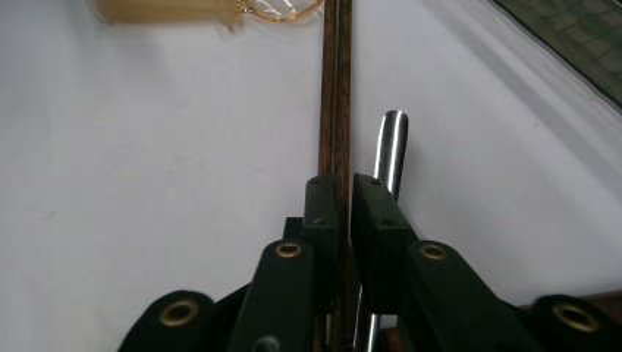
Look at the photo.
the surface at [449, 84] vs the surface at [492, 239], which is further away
surface at [449, 84]
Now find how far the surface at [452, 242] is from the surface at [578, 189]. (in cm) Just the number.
5.4
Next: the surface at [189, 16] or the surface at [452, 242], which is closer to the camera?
surface at [452, 242]
